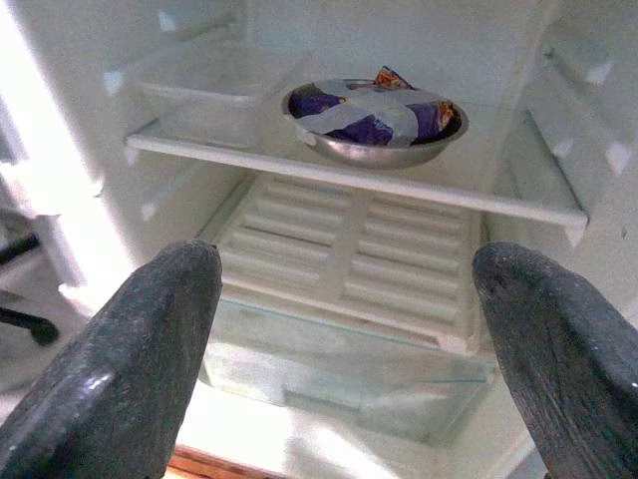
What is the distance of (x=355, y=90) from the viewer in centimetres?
38.5

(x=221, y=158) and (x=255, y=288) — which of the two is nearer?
(x=221, y=158)

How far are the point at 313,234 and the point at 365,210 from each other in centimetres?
8.8

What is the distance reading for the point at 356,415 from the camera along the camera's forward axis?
0.527 meters

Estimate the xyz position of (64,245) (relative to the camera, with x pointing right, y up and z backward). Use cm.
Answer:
(-19.4, -0.7, -30.6)

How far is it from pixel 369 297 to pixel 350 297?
2.1cm

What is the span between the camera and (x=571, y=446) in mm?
67

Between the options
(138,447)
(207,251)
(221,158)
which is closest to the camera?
(138,447)

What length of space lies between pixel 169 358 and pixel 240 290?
377 mm

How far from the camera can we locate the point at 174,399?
0.074 meters

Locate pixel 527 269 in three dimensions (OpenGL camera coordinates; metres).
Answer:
(0.043, -0.007, -0.080)

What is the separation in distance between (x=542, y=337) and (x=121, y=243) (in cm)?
36.1

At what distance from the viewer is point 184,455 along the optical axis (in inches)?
21.69

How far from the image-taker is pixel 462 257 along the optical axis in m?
0.484

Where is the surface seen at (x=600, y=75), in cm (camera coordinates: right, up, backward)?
(23.5, 13.3, -32.8)

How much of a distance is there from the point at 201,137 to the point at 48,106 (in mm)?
110

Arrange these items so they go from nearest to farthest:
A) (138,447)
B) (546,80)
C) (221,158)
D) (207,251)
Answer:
(138,447) < (207,251) < (221,158) < (546,80)

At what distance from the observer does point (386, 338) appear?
1.313 feet

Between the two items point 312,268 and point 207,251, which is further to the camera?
point 312,268

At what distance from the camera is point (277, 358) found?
484mm

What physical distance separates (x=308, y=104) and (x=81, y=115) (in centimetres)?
18.0

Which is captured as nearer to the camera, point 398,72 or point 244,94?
point 244,94

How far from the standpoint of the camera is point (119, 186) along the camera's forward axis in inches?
13.39
